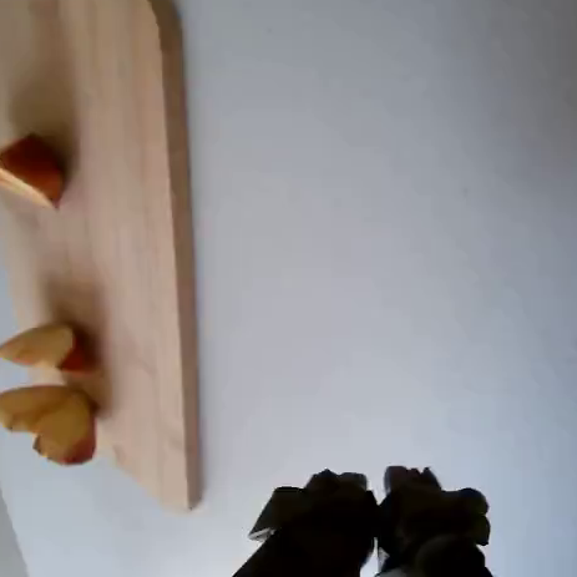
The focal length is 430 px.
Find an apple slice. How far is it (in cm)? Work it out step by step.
Pixel: (25, 166)
Endpoints: (11, 191), (37, 137)
Size in the image = √((37 - 11)² + (191 - 137)²) = 60 px
Real size ≈ 2.6 cm
Depth = focal length × real size / size in the image = 430 × 2.6 / 60 = 18.6 cm
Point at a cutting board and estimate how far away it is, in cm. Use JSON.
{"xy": [69, 66], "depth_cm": 16.4}
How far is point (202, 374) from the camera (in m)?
0.199
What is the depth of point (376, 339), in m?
0.142
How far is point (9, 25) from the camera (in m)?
0.178
